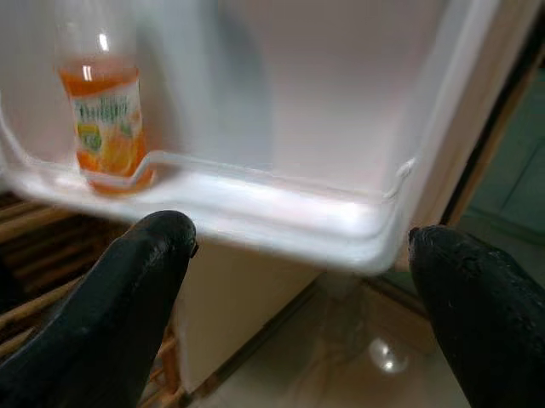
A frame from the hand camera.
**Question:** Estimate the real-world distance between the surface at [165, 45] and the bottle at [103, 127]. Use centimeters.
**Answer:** 7.4 centimetres

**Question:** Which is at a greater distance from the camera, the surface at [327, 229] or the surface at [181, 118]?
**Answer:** The surface at [181, 118]

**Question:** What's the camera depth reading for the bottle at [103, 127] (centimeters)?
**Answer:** 23.1 centimetres

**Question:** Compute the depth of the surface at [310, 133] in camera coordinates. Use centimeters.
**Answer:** 24.7 centimetres

